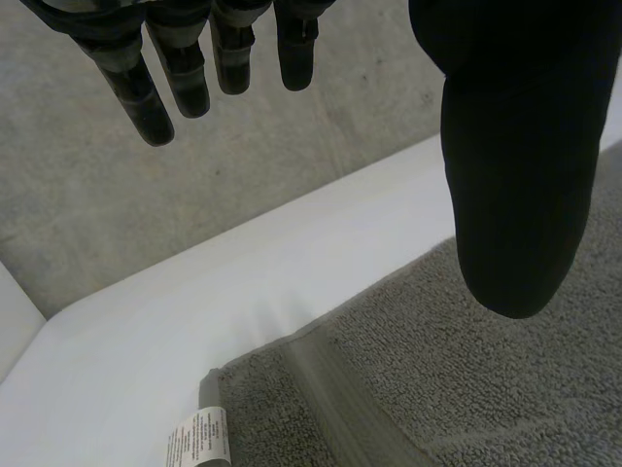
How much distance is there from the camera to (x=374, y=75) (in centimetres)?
68.9

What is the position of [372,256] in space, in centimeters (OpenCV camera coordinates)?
(6.2, 2.0, 38.9)

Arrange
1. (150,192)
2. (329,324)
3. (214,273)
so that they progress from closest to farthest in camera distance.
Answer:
1. (329,324)
2. (214,273)
3. (150,192)

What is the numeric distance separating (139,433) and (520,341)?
27.1 centimetres

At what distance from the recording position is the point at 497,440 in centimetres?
17.9

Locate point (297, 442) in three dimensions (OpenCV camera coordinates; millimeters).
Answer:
(-8, 120, 221)

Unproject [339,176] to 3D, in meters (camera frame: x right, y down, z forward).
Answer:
(0.052, -0.113, 0.718)

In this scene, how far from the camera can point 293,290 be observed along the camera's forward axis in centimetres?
39.0

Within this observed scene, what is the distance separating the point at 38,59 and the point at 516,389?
687 mm

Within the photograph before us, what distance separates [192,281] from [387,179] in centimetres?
32.8

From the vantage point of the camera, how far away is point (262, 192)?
2.247 feet

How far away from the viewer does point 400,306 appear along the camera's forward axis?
0.30 metres

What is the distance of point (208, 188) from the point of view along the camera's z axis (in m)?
0.65

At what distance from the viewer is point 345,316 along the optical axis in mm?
314

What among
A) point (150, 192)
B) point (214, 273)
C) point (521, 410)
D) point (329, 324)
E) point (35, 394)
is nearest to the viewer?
point (521, 410)

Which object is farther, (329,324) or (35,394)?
(35,394)

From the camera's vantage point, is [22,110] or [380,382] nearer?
[380,382]

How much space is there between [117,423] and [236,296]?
167 millimetres

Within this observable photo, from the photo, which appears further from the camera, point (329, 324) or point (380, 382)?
point (329, 324)

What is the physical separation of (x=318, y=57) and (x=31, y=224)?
53.5cm

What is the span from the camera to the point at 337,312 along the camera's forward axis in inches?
12.75

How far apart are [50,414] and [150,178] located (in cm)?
37.7

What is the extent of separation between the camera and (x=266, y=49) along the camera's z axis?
24.55 inches
